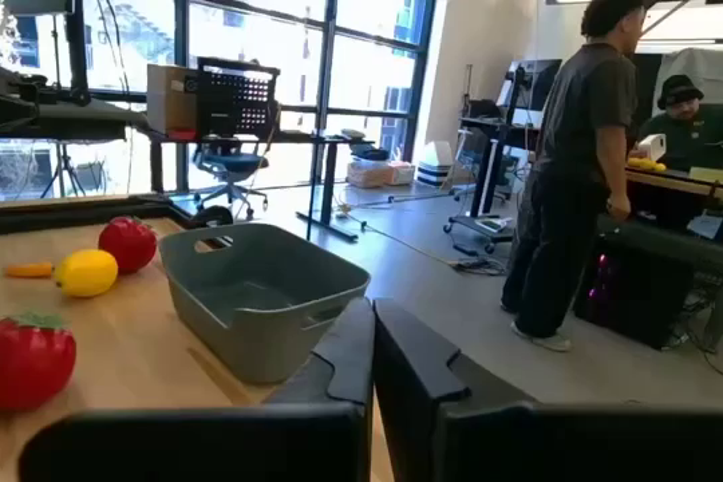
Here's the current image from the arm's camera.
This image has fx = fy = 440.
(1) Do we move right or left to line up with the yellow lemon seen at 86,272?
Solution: Left
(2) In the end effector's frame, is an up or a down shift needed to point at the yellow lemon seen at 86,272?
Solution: Down
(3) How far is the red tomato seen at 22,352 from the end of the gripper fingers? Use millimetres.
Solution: 294mm
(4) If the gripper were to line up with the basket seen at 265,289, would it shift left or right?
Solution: Left
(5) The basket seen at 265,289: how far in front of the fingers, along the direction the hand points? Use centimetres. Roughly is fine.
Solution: 38cm
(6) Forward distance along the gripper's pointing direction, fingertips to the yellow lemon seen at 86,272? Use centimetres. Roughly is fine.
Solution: 32cm
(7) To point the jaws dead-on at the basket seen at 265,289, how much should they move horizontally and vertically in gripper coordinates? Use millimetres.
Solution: Left 97mm / down 185mm
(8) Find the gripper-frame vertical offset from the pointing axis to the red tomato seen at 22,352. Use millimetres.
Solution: Down 117mm
